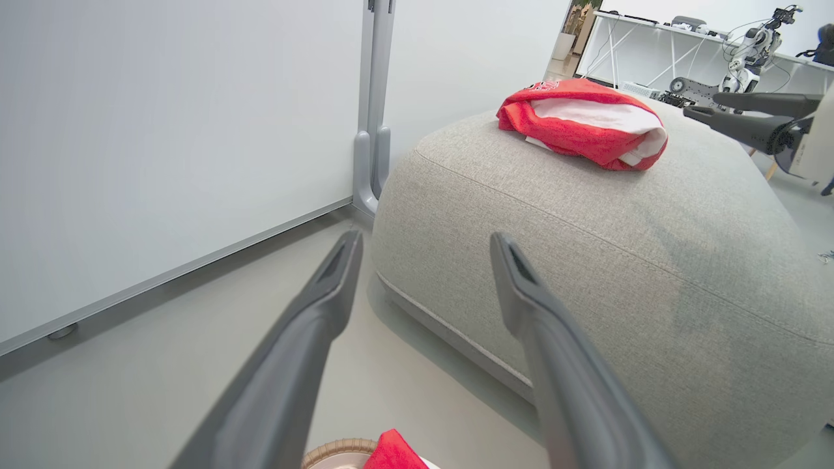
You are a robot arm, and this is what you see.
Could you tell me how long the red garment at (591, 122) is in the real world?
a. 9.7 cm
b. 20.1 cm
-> b.
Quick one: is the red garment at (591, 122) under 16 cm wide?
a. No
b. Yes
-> b.
